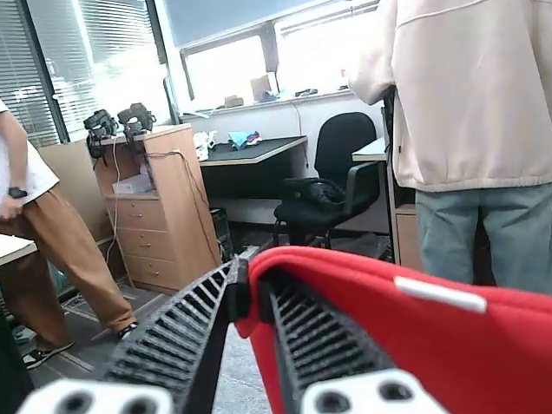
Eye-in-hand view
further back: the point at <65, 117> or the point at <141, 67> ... The point at <141, 67>
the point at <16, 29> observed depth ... 2.04 meters
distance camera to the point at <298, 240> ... 2.04 meters
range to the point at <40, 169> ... 1.47 meters
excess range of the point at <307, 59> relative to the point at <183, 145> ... 0.31 meters
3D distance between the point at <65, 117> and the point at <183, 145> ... 0.87 meters
